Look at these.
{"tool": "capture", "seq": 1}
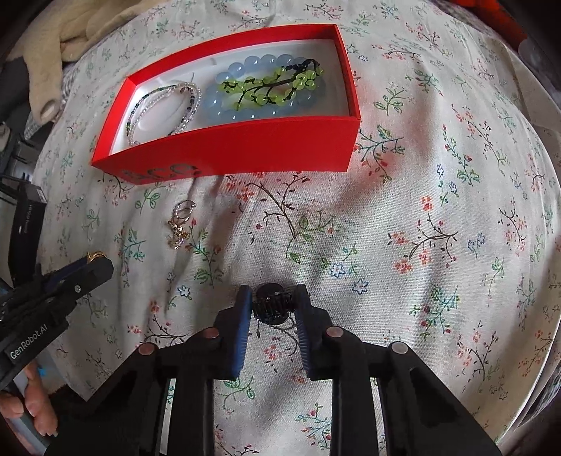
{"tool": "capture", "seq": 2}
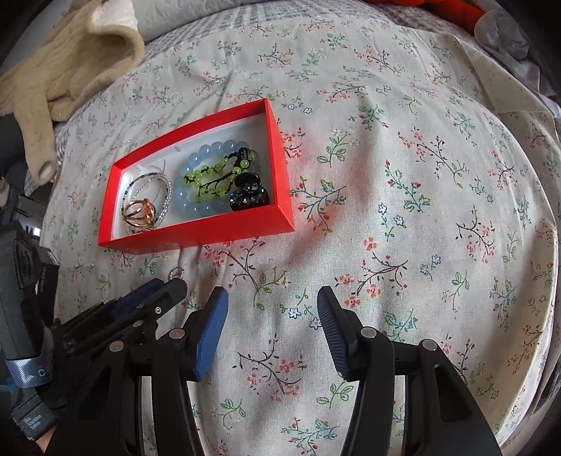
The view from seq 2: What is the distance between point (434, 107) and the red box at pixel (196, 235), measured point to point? Around 289 mm.
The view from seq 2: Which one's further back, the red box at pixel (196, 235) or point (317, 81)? Point (317, 81).
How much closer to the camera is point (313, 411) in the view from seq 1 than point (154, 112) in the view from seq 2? 187 mm.
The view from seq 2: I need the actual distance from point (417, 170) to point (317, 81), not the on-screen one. Around 165 mm.
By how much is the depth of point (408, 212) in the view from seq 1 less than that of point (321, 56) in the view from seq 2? 121 mm.
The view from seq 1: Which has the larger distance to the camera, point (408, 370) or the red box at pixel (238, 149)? The red box at pixel (238, 149).
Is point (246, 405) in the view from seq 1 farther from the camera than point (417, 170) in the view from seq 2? No.
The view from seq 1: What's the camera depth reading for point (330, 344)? Around 72 mm.
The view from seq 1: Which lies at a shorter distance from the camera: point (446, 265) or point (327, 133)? Point (327, 133).
